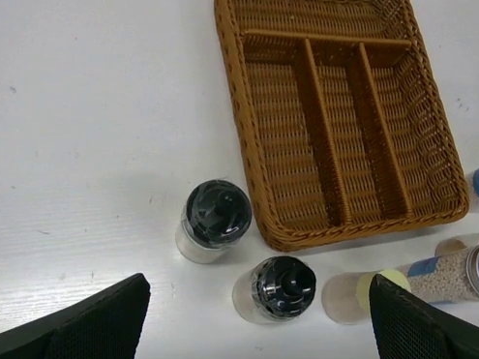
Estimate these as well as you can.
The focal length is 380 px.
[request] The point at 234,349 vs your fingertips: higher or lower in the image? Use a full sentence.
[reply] In the image, the point at 234,349 appears lower than the fingertips.
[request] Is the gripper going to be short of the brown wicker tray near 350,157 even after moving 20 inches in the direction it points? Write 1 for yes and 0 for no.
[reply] 0
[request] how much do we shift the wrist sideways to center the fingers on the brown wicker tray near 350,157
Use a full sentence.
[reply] The left-right offset of the brown wicker tray near 350,157 with respect to the end effector is 11 centimetres to the right.
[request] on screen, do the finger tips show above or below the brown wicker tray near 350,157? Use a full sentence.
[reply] The finger tips appear below the brown wicker tray near 350,157 in the frame.
